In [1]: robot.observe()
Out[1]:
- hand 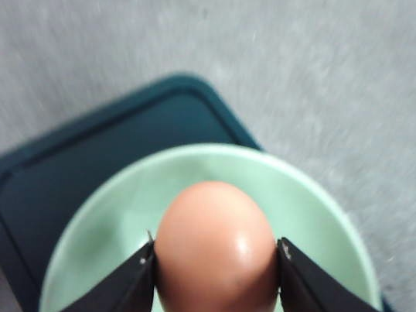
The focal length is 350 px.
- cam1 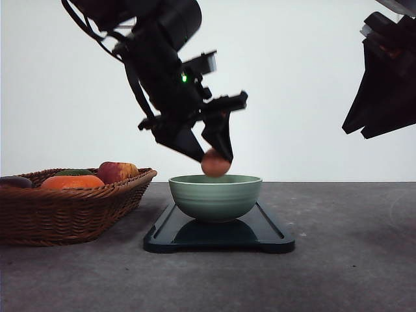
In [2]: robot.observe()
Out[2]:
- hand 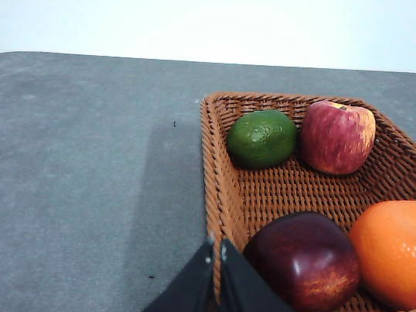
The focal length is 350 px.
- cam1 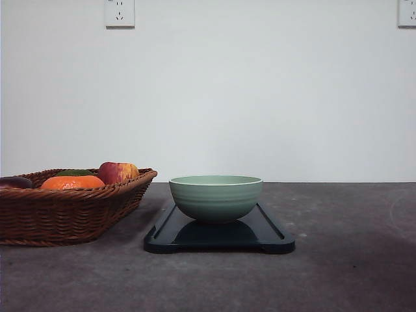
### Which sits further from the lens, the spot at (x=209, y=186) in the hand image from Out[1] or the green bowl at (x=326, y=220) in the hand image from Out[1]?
The green bowl at (x=326, y=220) in the hand image from Out[1]

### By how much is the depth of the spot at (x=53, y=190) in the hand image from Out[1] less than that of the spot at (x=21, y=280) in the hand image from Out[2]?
3.3cm

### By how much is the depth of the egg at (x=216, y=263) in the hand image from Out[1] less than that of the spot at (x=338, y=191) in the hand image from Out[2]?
23.8cm

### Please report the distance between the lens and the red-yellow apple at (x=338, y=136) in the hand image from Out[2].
Around 32.5cm

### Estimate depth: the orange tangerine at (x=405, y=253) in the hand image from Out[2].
Around 20.1cm

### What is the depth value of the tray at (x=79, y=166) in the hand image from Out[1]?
Around 22.3cm

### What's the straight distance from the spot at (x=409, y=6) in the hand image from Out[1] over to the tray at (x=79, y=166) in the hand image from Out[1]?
Around 31.7cm

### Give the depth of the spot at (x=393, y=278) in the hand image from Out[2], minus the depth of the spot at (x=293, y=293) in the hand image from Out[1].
10.2cm

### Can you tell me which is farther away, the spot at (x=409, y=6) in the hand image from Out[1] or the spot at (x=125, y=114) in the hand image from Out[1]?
The spot at (x=409, y=6) in the hand image from Out[1]

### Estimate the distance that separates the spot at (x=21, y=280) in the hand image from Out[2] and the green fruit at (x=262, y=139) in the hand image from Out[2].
Around 22.5cm

